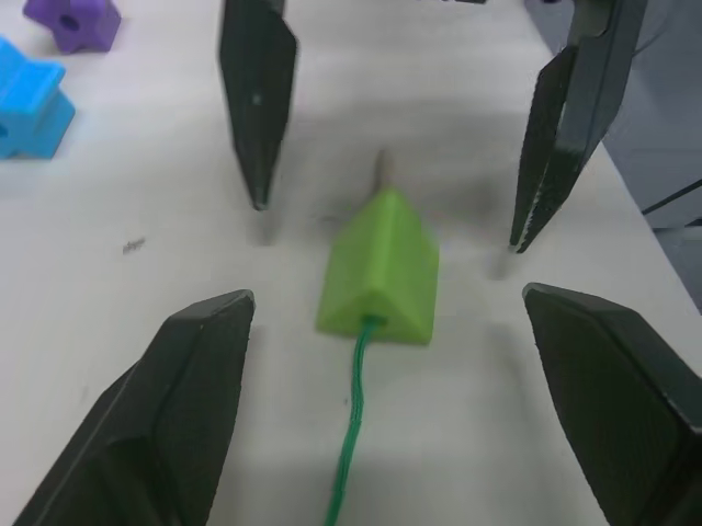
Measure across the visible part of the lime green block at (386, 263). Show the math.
Physical span ~ 3.1 cm
Opposite edges: (330, 257), (436, 270)
Span in pixels = sqrt((436 - 330)**2 + (270 - 257)**2) = 107 px
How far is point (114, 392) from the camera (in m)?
0.064
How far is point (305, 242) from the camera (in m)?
0.140
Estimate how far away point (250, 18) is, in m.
0.107
